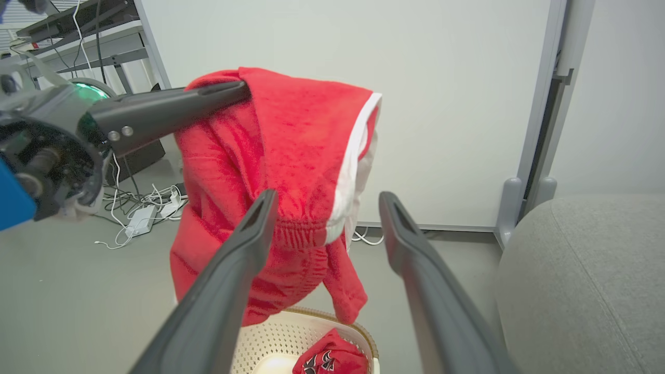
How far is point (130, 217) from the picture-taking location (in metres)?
1.206

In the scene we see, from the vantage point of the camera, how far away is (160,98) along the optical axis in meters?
0.124

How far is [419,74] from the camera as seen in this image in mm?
585

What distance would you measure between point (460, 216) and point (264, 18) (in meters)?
0.748

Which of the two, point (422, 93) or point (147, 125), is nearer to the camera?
point (147, 125)

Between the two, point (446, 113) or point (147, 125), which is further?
point (446, 113)

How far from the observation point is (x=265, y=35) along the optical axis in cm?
62.3

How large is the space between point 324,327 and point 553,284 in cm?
37.4

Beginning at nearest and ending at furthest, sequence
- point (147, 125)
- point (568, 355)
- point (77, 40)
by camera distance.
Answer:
point (147, 125) → point (568, 355) → point (77, 40)

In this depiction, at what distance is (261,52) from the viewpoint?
645mm

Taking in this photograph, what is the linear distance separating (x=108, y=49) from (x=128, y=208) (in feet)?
2.493

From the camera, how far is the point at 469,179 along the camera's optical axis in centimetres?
68.1

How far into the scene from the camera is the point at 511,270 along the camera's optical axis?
0.430 m

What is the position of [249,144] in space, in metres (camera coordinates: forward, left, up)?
(0.140, 0.045, 0.023)

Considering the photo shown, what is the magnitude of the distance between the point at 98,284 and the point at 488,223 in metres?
1.298

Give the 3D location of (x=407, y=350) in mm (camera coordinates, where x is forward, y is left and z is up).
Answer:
(546, -167, -363)

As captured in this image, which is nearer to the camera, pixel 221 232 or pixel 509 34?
pixel 221 232

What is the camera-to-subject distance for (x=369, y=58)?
59.4 centimetres

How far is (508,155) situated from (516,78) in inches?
7.26

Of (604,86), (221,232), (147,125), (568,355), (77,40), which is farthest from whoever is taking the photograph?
(77,40)

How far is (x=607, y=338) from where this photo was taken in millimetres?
224

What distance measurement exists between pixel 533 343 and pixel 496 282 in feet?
0.622

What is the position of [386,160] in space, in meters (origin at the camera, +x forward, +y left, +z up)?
(0.711, -0.156, 0.069)
